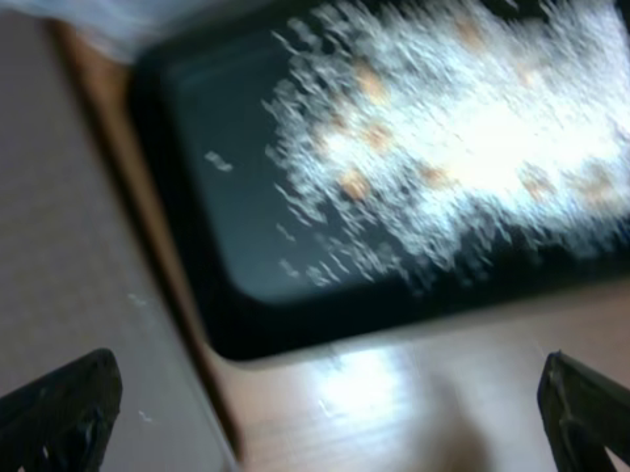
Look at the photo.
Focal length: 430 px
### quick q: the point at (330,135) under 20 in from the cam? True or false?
true

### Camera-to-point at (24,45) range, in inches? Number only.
10.6

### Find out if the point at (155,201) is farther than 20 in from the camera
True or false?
false

